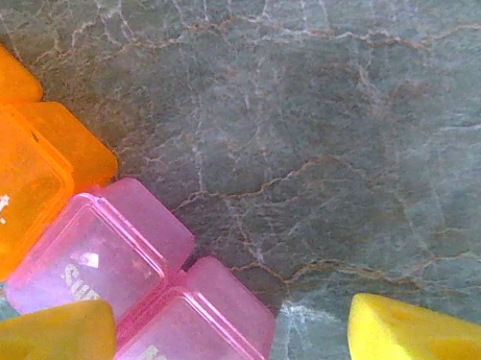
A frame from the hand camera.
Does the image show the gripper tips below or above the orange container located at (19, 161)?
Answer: below
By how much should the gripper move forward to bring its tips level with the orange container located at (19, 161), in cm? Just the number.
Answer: 1.2
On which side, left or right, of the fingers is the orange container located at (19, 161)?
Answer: left
